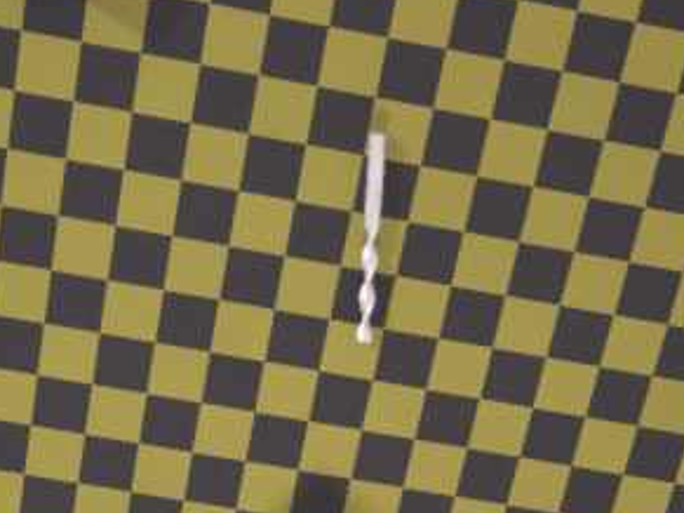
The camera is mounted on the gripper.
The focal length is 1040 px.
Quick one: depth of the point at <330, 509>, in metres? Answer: 0.270 m.
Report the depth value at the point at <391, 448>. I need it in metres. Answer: 0.267 m.
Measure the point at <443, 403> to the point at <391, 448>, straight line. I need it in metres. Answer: 0.018 m.
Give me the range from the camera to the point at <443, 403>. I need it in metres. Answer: 0.265 m.
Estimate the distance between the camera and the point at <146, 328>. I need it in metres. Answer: 0.255 m.
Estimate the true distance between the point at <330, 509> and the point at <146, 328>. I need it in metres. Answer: 0.068 m.
